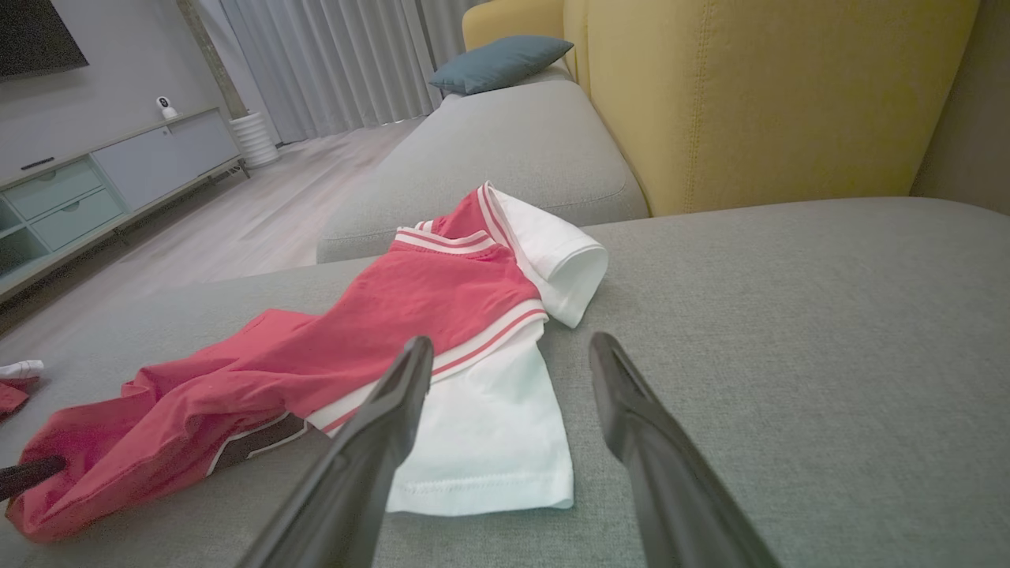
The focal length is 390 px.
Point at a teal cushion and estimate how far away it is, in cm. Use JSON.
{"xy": [498, 62], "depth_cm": 147.4}
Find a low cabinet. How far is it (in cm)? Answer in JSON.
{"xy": [110, 173], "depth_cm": 186.9}
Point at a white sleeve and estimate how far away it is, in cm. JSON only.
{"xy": [488, 427], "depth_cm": 21.3}
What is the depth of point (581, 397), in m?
0.225
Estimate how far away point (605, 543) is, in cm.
16.8
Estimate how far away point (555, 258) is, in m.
0.275
